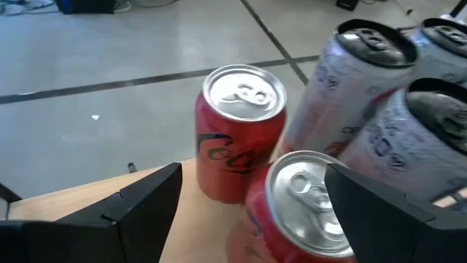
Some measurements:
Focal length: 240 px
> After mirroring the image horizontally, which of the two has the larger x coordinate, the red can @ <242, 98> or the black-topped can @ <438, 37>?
the red can
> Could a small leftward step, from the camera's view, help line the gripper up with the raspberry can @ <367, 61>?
no
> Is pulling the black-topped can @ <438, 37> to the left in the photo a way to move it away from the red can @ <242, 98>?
no
